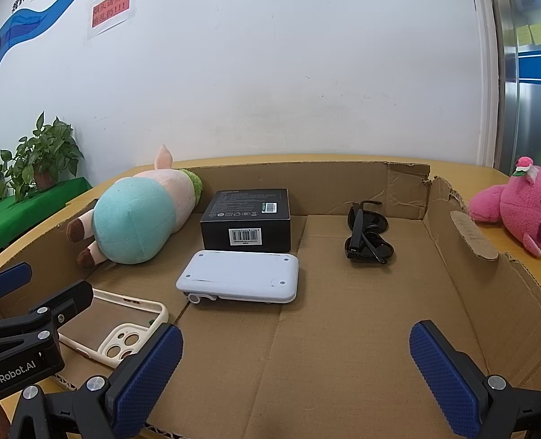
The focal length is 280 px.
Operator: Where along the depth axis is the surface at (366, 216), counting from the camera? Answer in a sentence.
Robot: It's about 0.339 m away.
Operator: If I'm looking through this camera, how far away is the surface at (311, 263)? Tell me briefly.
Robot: 0.286 m or so.
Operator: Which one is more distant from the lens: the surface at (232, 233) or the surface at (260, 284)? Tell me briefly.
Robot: the surface at (232, 233)
